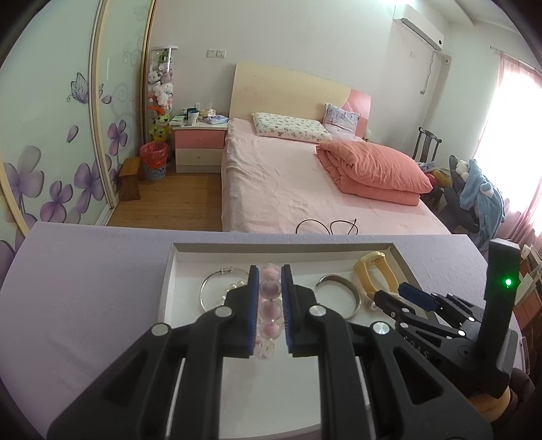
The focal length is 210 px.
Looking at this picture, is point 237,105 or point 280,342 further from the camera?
point 237,105

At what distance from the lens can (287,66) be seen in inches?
62.23

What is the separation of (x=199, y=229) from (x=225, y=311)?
1.29 m

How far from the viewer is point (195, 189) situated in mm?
1600

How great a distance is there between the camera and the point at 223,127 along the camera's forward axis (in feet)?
5.16

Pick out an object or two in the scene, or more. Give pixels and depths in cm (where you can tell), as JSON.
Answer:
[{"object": "pink bed", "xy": [305, 189], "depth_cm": 104.8}, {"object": "nightstand", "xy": [200, 142], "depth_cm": 161.2}, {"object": "pink bead bracelet", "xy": [270, 306]}]

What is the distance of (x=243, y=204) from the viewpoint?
0.86 metres

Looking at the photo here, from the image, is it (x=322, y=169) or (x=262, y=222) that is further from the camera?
(x=322, y=169)

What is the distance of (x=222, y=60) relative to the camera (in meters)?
1.44

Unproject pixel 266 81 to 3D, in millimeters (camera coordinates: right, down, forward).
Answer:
(-34, -1286, 1603)

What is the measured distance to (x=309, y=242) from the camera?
281mm

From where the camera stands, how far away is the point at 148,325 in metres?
0.17

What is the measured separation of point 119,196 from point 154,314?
1.60m

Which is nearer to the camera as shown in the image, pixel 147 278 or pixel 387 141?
pixel 147 278

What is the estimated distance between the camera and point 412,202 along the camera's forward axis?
3.773 ft

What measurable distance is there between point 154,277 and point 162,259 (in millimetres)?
28

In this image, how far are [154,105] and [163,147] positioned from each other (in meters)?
0.41

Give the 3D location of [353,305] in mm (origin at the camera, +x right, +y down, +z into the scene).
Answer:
(107, 109, 235)
